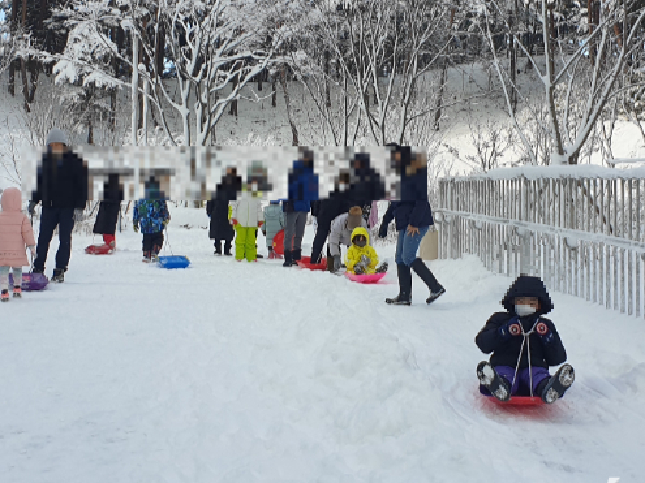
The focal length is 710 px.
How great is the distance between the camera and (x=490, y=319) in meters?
4.45

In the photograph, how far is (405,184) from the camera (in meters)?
7.86

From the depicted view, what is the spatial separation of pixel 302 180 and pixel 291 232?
92cm

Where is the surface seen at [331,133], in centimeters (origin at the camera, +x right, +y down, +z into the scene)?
(30, -351, 2283)

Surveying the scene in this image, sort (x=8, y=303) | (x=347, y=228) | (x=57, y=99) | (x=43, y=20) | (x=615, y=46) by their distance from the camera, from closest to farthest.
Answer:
(x=8, y=303)
(x=347, y=228)
(x=615, y=46)
(x=57, y=99)
(x=43, y=20)

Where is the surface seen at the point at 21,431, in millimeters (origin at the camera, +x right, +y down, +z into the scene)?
(-1510, 953, 3614)

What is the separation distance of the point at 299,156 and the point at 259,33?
1288 cm

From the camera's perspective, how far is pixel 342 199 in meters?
11.2

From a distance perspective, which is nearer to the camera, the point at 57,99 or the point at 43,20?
the point at 57,99

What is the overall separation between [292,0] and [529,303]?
57.5 feet

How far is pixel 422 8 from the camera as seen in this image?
1644 cm

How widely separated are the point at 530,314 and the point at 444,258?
293 inches

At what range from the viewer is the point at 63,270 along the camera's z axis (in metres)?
9.41

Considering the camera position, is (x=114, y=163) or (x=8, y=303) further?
(x=114, y=163)

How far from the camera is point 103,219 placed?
13.3 m

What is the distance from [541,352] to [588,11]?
1408cm

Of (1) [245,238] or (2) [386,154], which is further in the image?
(1) [245,238]

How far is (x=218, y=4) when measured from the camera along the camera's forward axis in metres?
22.2

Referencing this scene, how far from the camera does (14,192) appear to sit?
7798 mm

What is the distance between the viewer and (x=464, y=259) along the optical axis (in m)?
10.6

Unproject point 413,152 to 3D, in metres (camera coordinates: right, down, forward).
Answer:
(1.07, -1.04, 8.23)

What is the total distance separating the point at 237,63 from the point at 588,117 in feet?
72.7

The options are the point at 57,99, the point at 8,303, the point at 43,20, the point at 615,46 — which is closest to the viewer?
the point at 8,303
